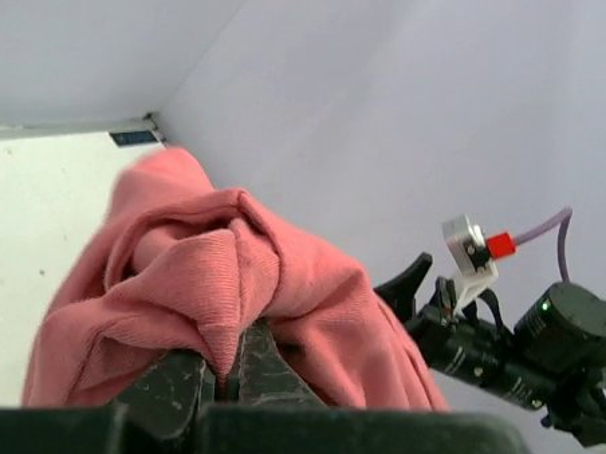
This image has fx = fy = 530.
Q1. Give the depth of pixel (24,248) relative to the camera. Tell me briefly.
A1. Estimated at 65.2 cm.

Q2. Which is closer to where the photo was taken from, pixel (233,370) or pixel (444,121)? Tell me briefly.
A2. Pixel (233,370), by the look of it.

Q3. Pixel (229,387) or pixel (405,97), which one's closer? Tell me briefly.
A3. The closer one is pixel (229,387).

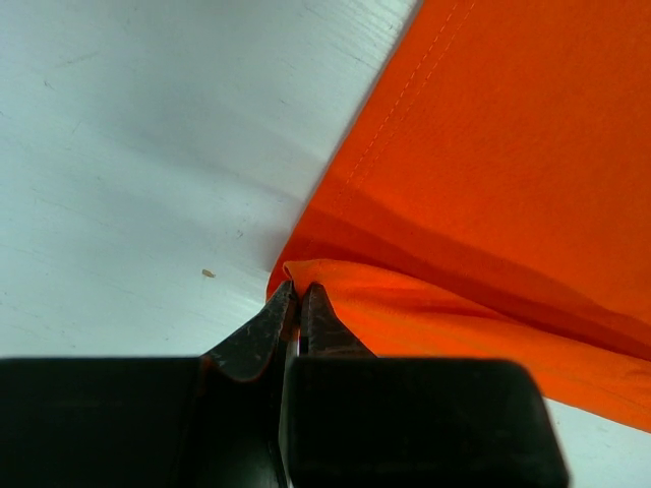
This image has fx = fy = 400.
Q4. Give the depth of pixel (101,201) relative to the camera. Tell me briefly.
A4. Estimated at 18.5 cm.

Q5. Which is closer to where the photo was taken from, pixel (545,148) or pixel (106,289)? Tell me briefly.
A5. Pixel (545,148), by the look of it.

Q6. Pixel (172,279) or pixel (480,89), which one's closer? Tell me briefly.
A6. The closer one is pixel (480,89).

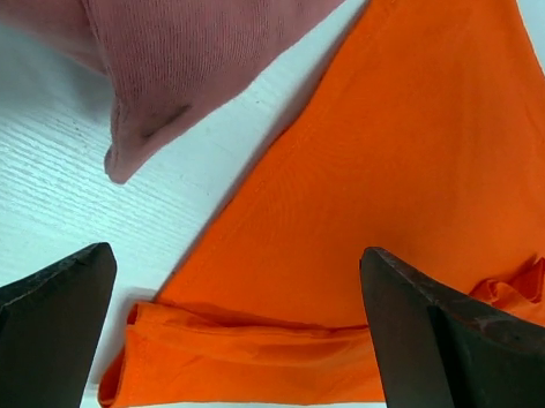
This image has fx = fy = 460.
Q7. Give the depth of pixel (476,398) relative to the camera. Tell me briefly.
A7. Estimated at 7.4 cm.

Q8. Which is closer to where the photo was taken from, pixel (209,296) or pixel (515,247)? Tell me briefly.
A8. Pixel (209,296), by the look of it.

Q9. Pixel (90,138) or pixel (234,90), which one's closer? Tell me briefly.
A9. The closer one is pixel (234,90).

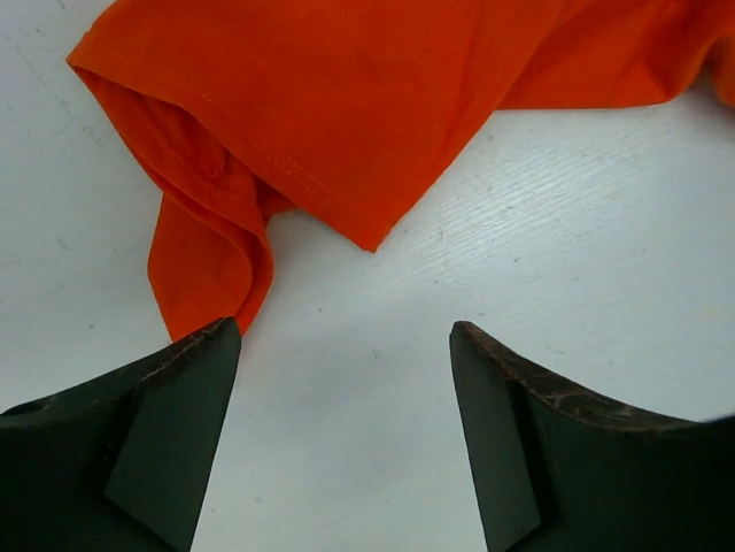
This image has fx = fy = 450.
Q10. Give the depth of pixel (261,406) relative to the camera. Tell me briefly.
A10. Estimated at 28.9 cm.

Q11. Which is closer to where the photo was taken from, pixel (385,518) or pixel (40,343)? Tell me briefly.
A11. Pixel (40,343), by the look of it.

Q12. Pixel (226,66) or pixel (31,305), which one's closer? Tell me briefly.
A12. The closer one is pixel (226,66).

